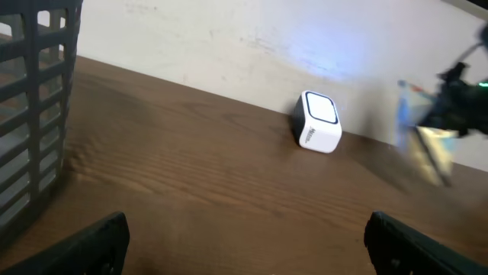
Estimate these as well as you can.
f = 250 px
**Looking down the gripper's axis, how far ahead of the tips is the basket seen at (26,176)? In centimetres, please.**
Roughly 8.6 centimetres ahead of the tips.

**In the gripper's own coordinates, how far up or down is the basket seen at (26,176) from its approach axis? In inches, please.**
You'd move 1.5 inches down.

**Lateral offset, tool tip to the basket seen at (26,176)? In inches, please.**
It comes to 6.7 inches left.

